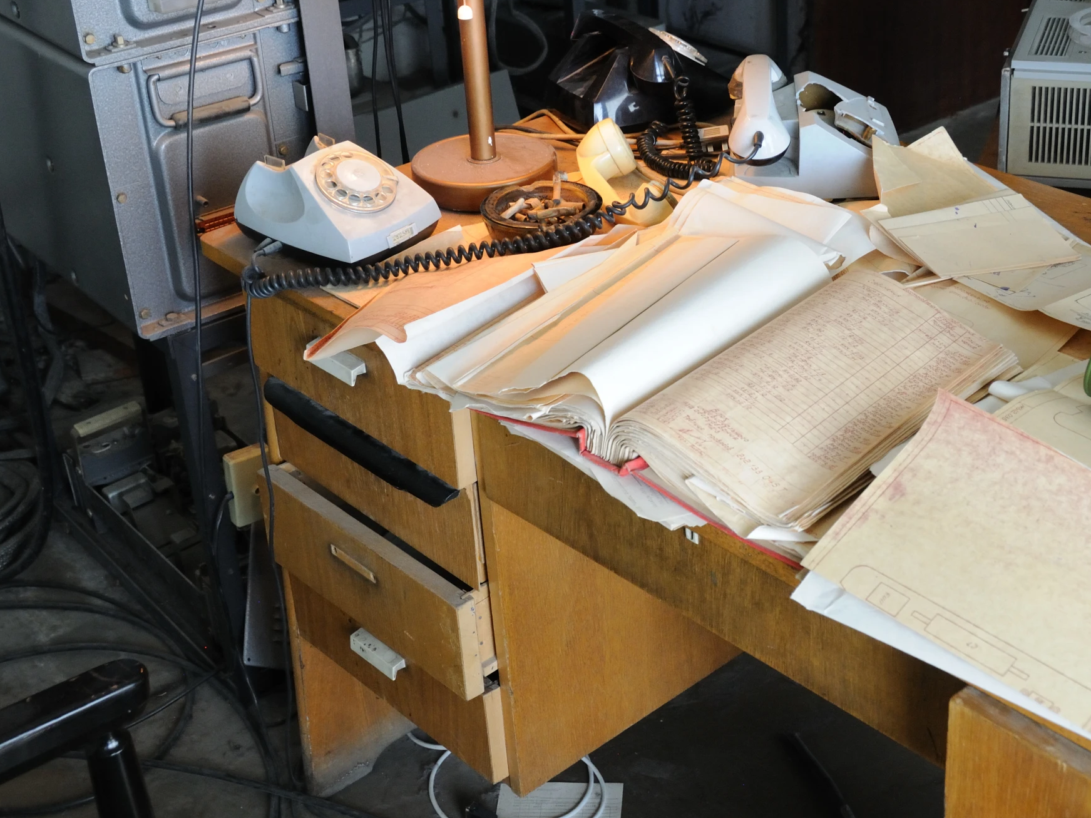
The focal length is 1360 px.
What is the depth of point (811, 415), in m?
0.969
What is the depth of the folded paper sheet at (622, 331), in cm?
109.9
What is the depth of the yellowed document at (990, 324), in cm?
110.5
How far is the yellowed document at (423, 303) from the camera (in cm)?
121.1
